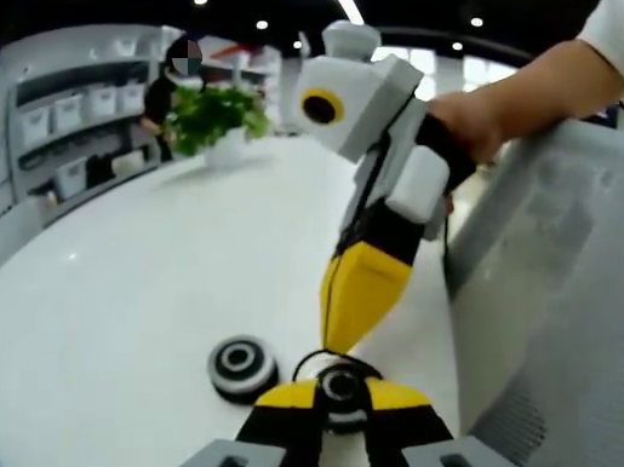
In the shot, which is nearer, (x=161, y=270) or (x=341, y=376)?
(x=341, y=376)

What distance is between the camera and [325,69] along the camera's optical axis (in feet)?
0.418

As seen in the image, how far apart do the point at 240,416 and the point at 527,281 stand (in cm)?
20.9

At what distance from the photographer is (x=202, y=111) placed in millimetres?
651

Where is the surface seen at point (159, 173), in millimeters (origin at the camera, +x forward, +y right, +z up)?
(973, -672, 277)

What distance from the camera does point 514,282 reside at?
0.146 meters

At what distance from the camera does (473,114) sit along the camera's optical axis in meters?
0.153

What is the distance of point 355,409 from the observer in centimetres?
10.1

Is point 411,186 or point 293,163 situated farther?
point 293,163

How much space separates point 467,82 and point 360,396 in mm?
5369

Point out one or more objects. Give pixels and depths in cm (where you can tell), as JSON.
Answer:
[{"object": "wheel", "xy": [341, 382], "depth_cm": 11.4}, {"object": "thin black rubber ring", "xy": [331, 359]}]

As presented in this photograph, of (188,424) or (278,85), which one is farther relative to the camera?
(278,85)

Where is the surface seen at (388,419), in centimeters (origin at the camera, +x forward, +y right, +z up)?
(6.6, 2.4, -6.1)

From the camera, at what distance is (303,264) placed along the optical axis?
254 millimetres

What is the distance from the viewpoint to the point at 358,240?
0.374 ft

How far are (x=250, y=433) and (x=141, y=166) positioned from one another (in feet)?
8.617

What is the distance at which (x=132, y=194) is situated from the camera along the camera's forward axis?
0.684 meters

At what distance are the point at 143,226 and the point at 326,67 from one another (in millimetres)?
423
